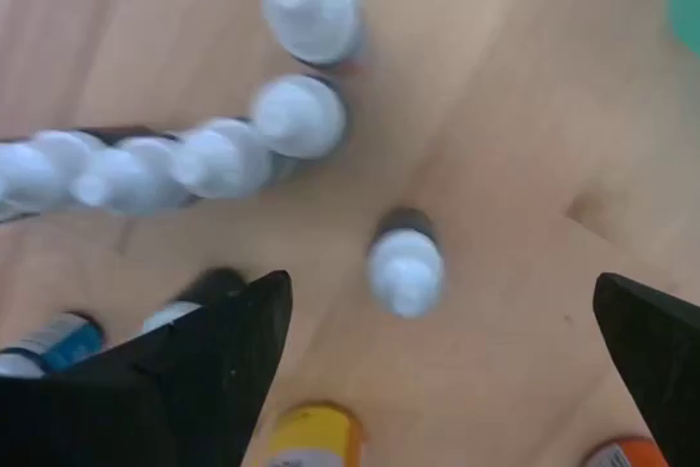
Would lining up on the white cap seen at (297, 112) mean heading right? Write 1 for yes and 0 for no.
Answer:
0
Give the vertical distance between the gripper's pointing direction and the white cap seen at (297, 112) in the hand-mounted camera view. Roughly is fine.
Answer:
Up by 5 cm.
